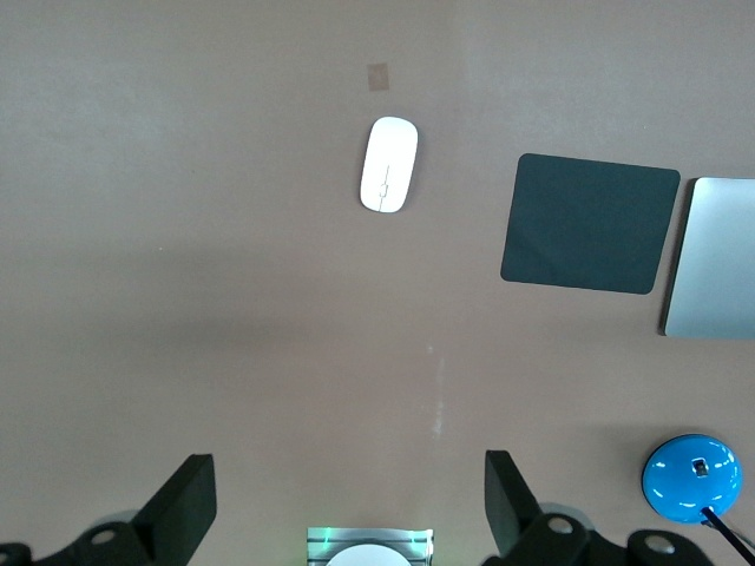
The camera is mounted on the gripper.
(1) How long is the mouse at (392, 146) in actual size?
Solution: 11.4 centimeters
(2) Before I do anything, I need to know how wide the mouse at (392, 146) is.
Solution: 5.8 centimeters
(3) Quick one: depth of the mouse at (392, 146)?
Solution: 54.6 centimeters
